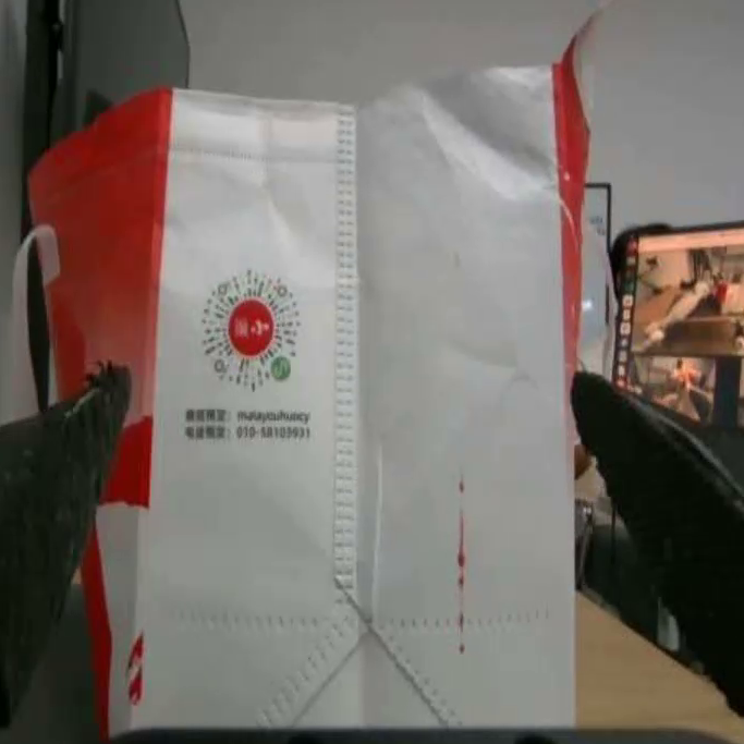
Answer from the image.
the round logo at 252,325 depth (from camera) (inches) = 9.9
the round logo at 252,325 width, estimated (inches) = 0.9
